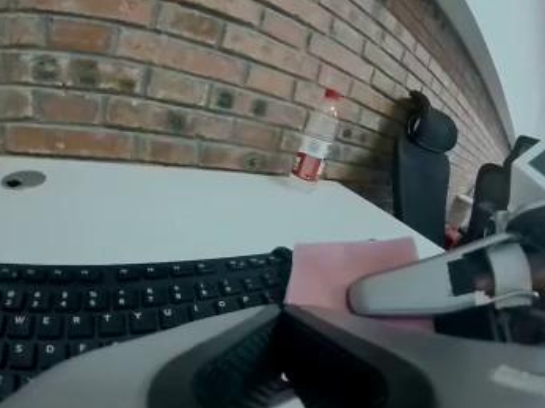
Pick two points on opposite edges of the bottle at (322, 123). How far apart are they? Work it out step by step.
Real size ≈ 20.0 cm
Endpoints: (304, 182), (334, 90)
Size in pixels = √((334 - 304)² + (182 - 90)²) = 97 px
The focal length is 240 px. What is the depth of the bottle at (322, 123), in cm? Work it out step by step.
Depth = focal length · real size / size in pixels = 240 · 20.0 / 97 = 49.5 cm
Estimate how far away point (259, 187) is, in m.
0.48
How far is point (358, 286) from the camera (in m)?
0.14
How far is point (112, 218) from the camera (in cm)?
25.0
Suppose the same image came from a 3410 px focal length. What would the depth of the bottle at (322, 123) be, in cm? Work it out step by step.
Depth = focal length · real size / size in pixels = 3410 · 20.0 / 97 = 703.1 cm
